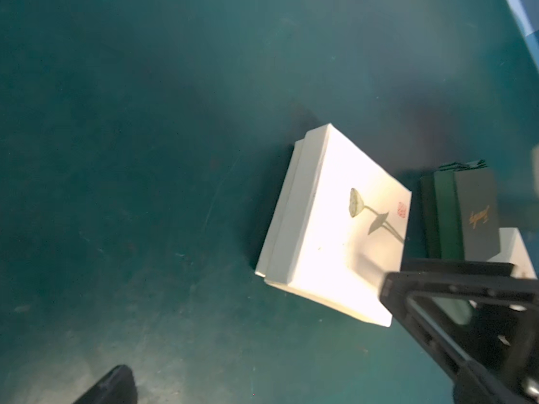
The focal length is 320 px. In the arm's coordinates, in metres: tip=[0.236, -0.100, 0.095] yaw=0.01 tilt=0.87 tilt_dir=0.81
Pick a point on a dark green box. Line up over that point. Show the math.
Dark green box: pixel (474, 218)
Spot straight below the gripper: (189, 306)
Gap right in the picture ≈ 0.237 m
Gap up in the picture ≈ 0.039 m
Picture right, in the arm's axes = (cos(yaw), sin(yaw)) = (cos(0.01), sin(0.01)) = (1.000, 0.010)
Picture up, in the arm's axes = (-sin(yaw), cos(yaw)) = (-0.010, 1.000)
Move = gap right × picture right + gap up × picture up = 0.237 × (1.000, 0.010) + 0.039 × (-0.010, 1.000) = (0.237, 0.041) m
Target = tip + move = (0.236, -0.100) + (0.237, 0.041) = (0.473, -0.059) m
Length of the move = √(0.237² + 0.041²) = 0.241 m
Lined up before the move (within 0.02 m)? 0.241 ≥ 0.02, so no
